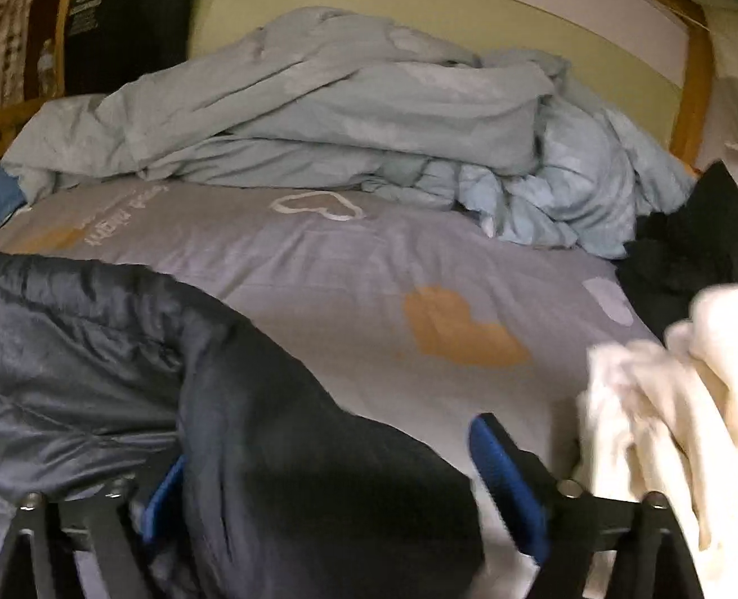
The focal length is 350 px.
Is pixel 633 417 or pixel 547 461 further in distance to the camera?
pixel 547 461

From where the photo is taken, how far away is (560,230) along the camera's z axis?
582mm

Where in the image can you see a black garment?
[701,246]

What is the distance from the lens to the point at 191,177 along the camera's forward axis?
1.838ft

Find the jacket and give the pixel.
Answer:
[65, 364]

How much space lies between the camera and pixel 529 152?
0.554 meters

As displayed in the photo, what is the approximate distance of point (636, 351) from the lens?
0.161 m

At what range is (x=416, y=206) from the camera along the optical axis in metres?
0.585

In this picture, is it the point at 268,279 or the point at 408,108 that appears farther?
the point at 408,108

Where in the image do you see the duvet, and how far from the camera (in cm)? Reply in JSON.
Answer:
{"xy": [318, 116], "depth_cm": 48.8}

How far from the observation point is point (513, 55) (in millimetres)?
528

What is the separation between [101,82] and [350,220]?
98.0 cm

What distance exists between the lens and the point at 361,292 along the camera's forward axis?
355 millimetres

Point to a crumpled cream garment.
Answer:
(696, 420)

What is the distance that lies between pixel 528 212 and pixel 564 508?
1.973 ft

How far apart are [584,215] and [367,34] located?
506 mm

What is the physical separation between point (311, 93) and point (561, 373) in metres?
0.509

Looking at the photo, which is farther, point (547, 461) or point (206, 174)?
point (206, 174)

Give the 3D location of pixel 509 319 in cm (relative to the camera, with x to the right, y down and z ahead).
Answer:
(15.4, 2.0, 35.6)

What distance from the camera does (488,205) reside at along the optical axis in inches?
21.55

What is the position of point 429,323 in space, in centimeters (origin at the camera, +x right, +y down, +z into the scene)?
(5.9, 2.3, 32.9)
